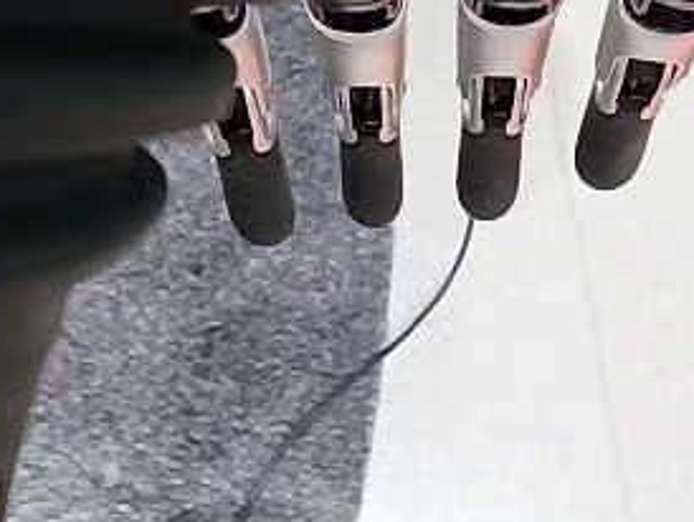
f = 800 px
What depth would a depth sensor at the camera report for the point at (246, 168) (cm)? Tell me briefly. The z-distance from the camera to the point at (246, 168) is 17.1 centimetres.
how far between the point at (365, 361) and the point at (652, 221)
Give it in cm. Tell me briefly. The point at (365, 361) and the point at (652, 221) are 37.0 centimetres apart.
Would the point at (530, 214) be farther from the viewpoint than the point at (365, 361)? True or false? True.
In this picture, how far from the camera is the point at (54, 426) (cm)? Tell me briefly. Seen from the camera, the point at (54, 426) lies at a depth of 54.8 centimetres.
How far into the scene is the point at (528, 323), counting from the camera (cm)? Tell me briefly. From the lens, the point at (528, 323) is about 71.6 centimetres away.
how far is the point at (54, 426) from the point at (246, 168) in real life
Give it in cm. Tell me briefly. Measured point to point, the point at (246, 168) and the point at (54, 426) are 43.6 centimetres apart.
